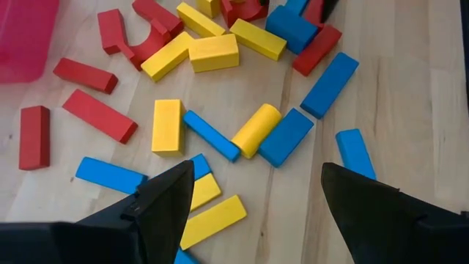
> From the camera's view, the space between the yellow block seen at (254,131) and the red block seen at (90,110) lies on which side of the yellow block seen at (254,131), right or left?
left
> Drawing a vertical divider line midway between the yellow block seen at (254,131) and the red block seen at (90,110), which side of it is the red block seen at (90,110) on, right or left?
left
